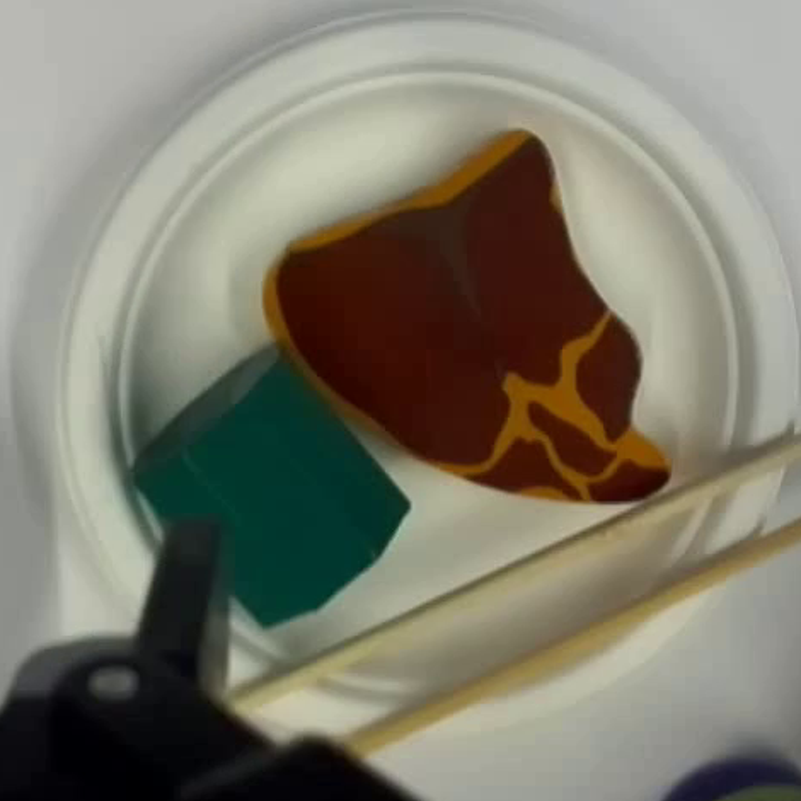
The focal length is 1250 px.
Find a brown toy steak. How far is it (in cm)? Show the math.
Position in the image: (433, 309)
Edges: (392, 204), (527, 495)
Apparent size = sqrt((527 - 392)^2 + (495 - 204)^2) = 321 px
Physical size ≈ 6.7 cm
Distance = focal length * physical size / apparent size = 1250 * 6.7 / 321 = 26.1 cm
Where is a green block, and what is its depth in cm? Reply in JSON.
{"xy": [259, 466], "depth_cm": 24.6}
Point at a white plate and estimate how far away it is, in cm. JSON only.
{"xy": [358, 113], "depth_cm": 26.1}
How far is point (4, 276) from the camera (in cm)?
26.0
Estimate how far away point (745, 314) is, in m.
0.276
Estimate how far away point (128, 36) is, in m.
0.254
